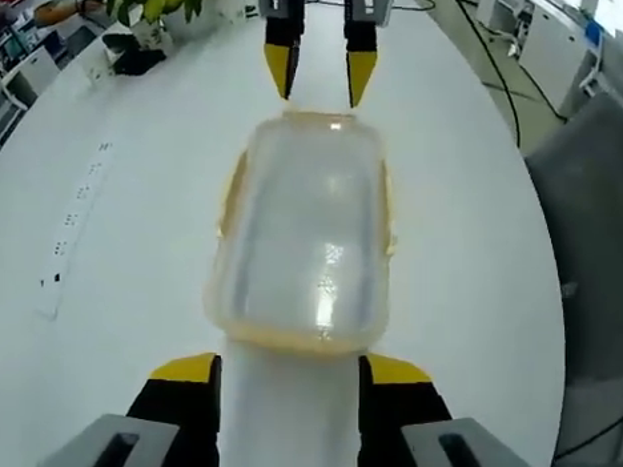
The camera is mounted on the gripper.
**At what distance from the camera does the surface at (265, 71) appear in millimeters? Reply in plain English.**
The range from the camera to the surface at (265, 71) is 382 mm.

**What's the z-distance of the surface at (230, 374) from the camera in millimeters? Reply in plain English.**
The picture puts the surface at (230, 374) at a depth of 202 mm.

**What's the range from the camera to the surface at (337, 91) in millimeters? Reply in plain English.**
The surface at (337, 91) sits 351 mm from the camera.

